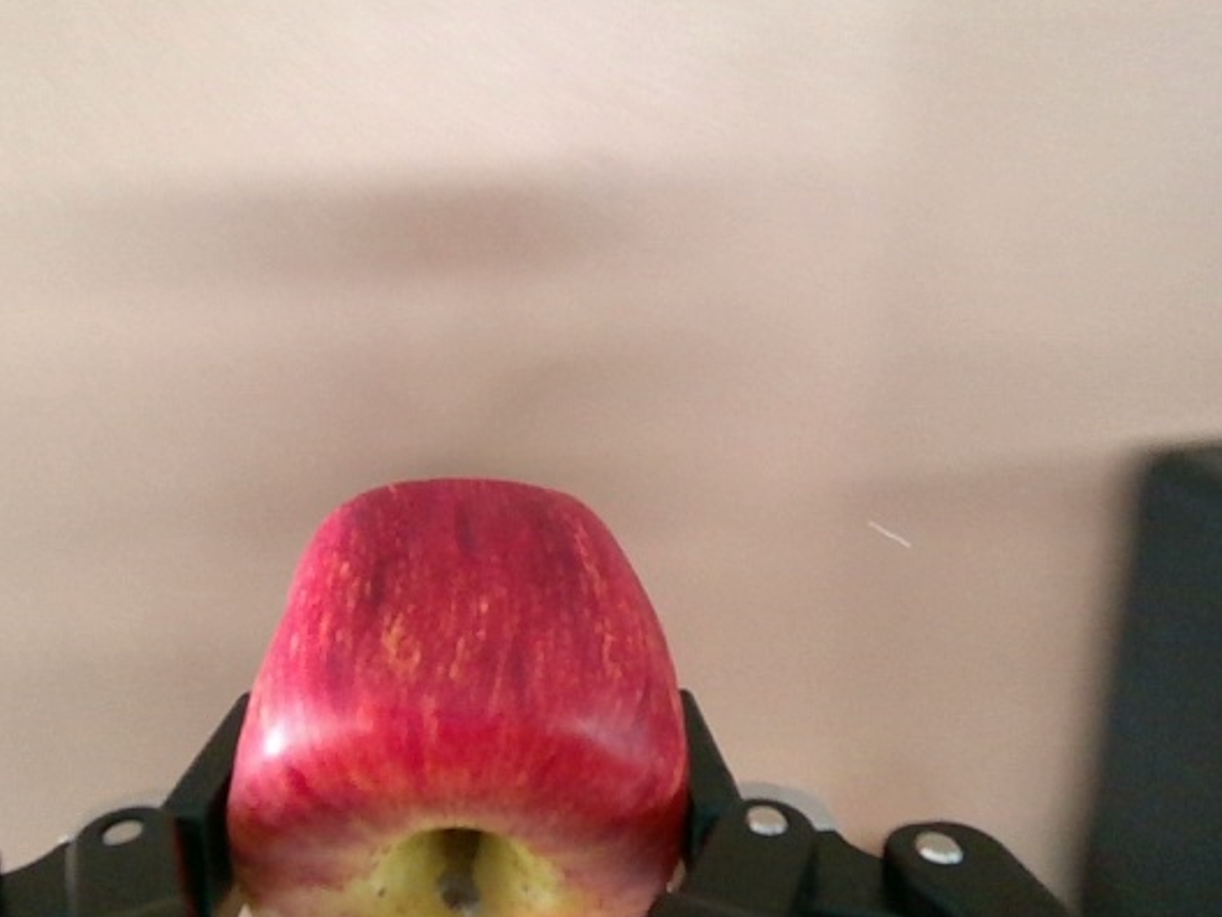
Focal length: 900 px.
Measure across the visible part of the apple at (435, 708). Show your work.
True span ≈ 5.5 cm
Endpoints: (248, 708), (679, 708)
Span in the image = 679 - 248 = 431 px
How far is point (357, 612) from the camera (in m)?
0.11
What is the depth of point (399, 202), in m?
0.27
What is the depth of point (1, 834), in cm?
33.5
